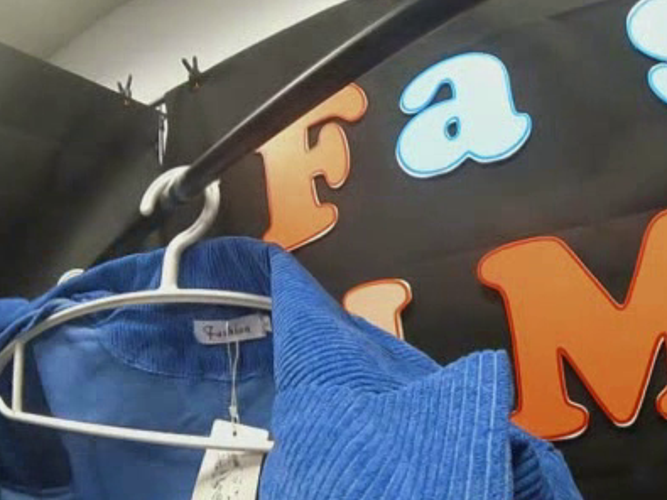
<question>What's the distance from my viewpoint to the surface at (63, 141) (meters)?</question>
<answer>Approx. 1.149 m</answer>
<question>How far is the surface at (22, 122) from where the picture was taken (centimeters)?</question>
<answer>Approx. 109.9 cm</answer>
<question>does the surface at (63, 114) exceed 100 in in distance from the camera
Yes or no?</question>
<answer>No</answer>
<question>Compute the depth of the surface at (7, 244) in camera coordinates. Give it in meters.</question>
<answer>Approx. 1.003 m</answer>
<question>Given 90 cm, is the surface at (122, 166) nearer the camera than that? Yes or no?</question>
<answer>No</answer>
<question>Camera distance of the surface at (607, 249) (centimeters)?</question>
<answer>Approx. 65.7 cm</answer>
